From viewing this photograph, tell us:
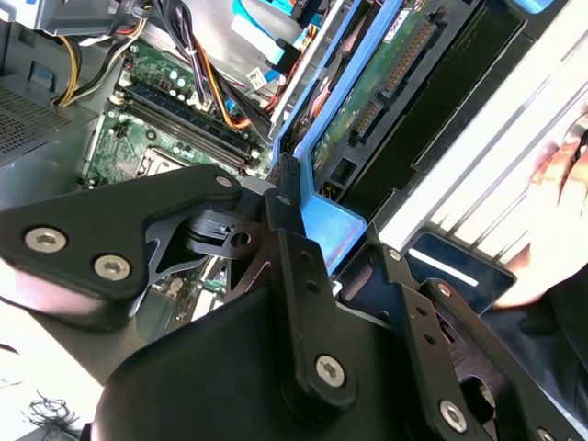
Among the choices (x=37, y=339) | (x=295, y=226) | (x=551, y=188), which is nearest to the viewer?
(x=37, y=339)

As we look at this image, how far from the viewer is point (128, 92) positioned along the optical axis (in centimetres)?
35.2

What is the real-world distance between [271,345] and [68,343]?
1.38 inches

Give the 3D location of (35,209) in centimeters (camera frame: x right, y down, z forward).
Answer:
(-4.9, -0.2, 6.8)

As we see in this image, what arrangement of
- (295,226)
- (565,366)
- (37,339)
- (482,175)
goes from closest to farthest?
1. (37,339)
2. (295,226)
3. (482,175)
4. (565,366)

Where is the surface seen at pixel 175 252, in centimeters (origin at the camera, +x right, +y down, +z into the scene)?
(-3.3, 0.9, 10.1)

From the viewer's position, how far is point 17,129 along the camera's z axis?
0.301 m

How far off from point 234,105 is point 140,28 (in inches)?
4.31

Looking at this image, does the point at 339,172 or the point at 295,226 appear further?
the point at 339,172

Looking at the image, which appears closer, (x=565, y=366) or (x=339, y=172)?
(x=339, y=172)

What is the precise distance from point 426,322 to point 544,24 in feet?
0.643

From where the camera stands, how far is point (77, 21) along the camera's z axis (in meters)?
0.246

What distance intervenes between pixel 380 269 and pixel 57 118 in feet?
1.178

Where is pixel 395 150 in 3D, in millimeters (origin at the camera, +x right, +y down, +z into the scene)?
(37, -25, 131)

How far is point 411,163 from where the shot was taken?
13.2 cm

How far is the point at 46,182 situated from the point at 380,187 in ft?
1.119

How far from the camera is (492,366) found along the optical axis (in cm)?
9.4

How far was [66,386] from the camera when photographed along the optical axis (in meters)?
0.061

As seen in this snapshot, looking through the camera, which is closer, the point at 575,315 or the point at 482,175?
the point at 482,175

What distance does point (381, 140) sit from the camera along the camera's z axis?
13.0 cm

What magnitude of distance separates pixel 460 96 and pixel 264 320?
9.8 centimetres

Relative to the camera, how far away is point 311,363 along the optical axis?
6.2 cm

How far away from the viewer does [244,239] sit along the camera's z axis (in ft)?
0.359
